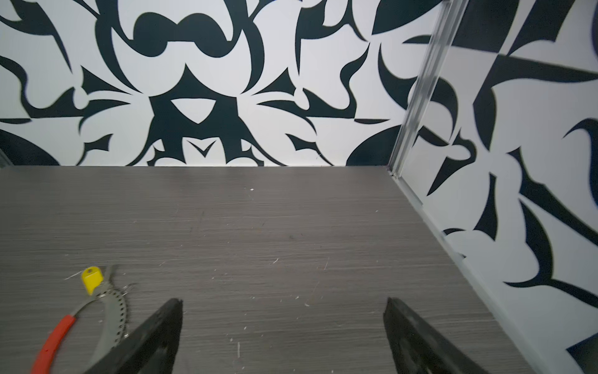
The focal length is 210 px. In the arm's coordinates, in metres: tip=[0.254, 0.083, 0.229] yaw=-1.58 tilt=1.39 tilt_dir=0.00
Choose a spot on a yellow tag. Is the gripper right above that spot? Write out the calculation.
Yellow tag: pixel (92, 277)
Spot straight below the gripper: below the picture
Gap right in the picture: about -0.308 m
Gap up in the picture: about 0.144 m
Picture right, in the arm's axes = (cos(yaw), sin(yaw)) = (cos(-1.58), sin(-1.58)) = (-0.009, -1.000)
Picture up, in the arm's axes = (-sin(yaw), cos(yaw)) = (1.000, -0.009)
Move = gap right * picture right + gap up * picture up = -0.308 * (-0.009, -1.000) + 0.144 * (1.000, -0.009) = (0.147, 0.307) m
New position = tip + move = (0.254, 0.083) + (0.147, 0.307) = (0.401, 0.390) m
Distance to move = sqrt(0.147^2 + 0.307^2) = 0.340 m
Lined up (within 0.02 m)? 0.340 >= 0.02, so no
